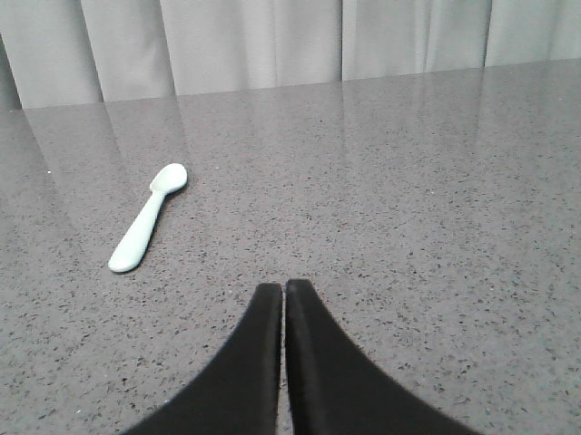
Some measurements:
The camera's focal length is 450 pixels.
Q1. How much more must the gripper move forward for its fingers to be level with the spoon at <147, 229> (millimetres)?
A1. 213 millimeters

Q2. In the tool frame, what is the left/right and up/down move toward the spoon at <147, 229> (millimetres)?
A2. left by 97 millimeters, down by 77 millimeters

